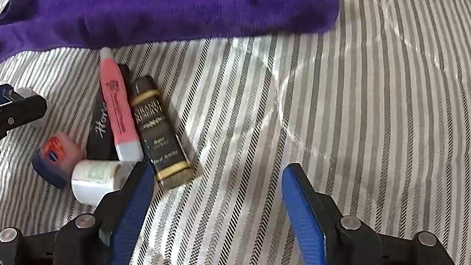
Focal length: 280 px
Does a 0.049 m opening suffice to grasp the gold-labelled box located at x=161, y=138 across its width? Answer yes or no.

yes

